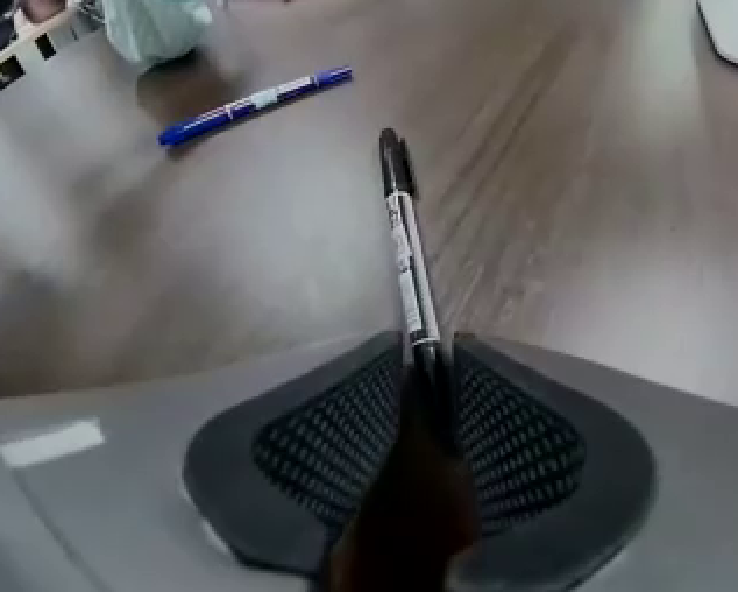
Operator: Tell me the distance from the camera to the point at (350, 315). (in inches)
Robot: 5 in
Operator: Hey, which is nearer the camera, the point at (313, 213) or the point at (529, 334)?
Robot: the point at (529, 334)
Operator: Find the distance between the point at (154, 231) and the point at (492, 294). (in inches)
Robot: 6 in
Operator: Of the point at (492, 294) and the point at (154, 231), which sits deeper in the scene?
Robot: the point at (154, 231)
Operator: Tell me the distance from the viewpoint to the point at (173, 336). (in inches)
Robot: 5 in
Operator: Camera-to-point at (382, 175) range (inches)?
Robot: 6 in
